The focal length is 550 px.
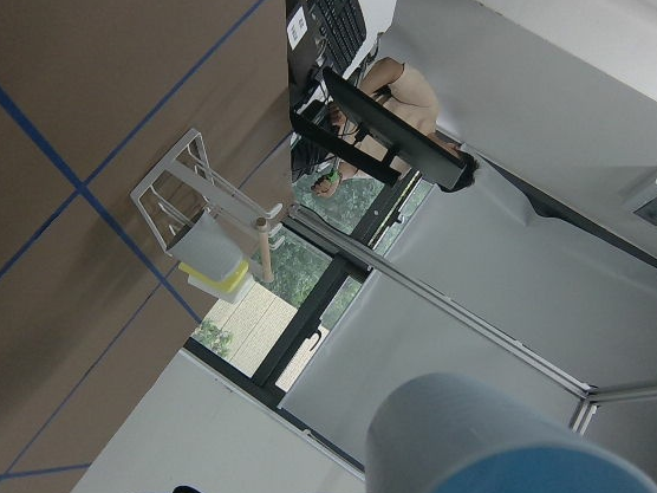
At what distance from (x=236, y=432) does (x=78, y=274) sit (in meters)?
1.775

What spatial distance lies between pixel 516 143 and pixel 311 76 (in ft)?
6.080

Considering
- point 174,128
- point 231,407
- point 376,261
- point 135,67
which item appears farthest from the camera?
point 231,407

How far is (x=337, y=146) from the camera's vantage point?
1.255 meters

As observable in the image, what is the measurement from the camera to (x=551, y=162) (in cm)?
272.9

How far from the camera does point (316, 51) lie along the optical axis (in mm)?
1116

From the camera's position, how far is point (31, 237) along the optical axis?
596mm

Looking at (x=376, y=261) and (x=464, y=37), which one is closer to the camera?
(x=376, y=261)

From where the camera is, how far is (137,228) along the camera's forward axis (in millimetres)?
800

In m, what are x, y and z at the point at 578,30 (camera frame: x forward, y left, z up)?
(2.142, -0.987, 0.855)

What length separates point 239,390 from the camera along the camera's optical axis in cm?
242.1

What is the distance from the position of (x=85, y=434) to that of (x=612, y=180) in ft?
8.010

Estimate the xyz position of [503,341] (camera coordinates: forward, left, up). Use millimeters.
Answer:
(1377, -440, -237)

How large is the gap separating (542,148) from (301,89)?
6.014 ft

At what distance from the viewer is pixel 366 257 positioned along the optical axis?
4.720ft

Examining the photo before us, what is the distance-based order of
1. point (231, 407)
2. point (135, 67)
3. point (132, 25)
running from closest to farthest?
point (132, 25) → point (135, 67) → point (231, 407)

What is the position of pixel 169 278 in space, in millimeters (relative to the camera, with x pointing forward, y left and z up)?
(1025, 295, -59)

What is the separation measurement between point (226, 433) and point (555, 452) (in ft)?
7.550

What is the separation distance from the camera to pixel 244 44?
2.495 ft

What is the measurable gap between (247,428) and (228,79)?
1.869m

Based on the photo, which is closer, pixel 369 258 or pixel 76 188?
pixel 76 188

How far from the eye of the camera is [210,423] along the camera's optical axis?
2.339 m
